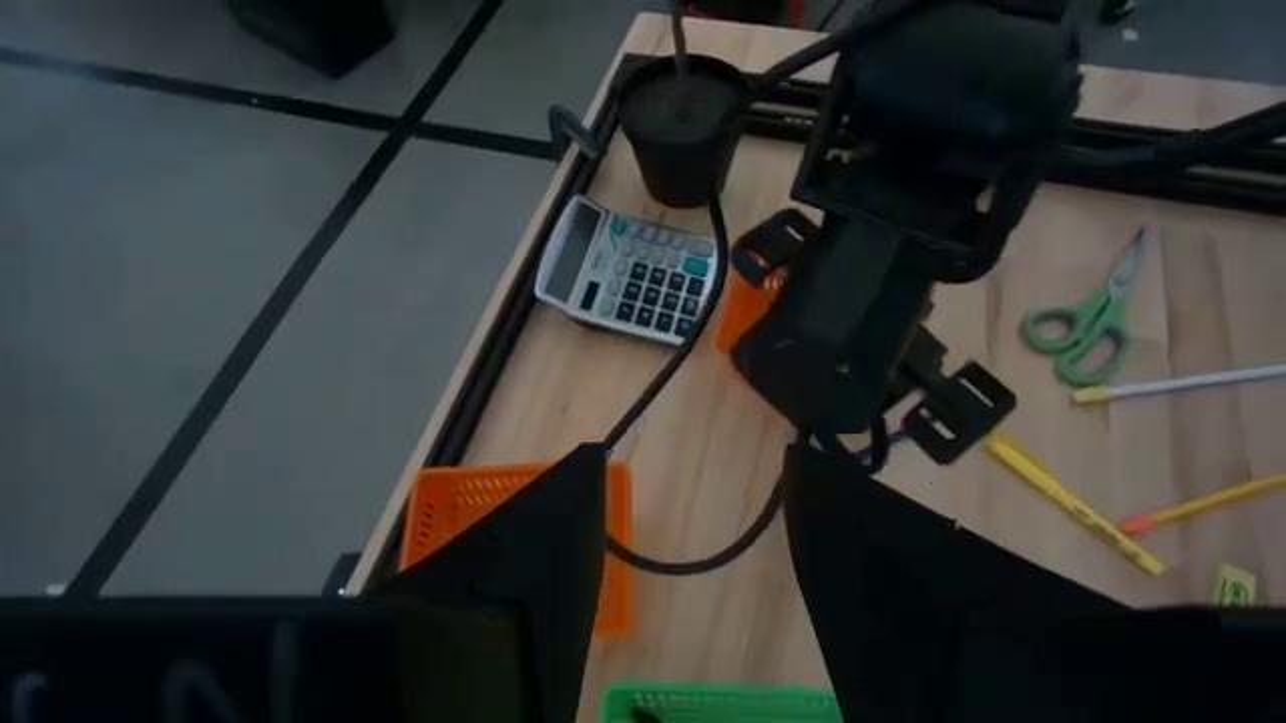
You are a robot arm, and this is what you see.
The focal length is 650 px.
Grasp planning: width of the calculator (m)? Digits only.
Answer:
0.144
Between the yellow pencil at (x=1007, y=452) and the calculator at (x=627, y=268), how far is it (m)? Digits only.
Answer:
0.337
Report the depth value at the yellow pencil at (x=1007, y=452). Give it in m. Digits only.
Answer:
0.484
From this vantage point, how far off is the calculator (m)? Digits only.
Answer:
0.575
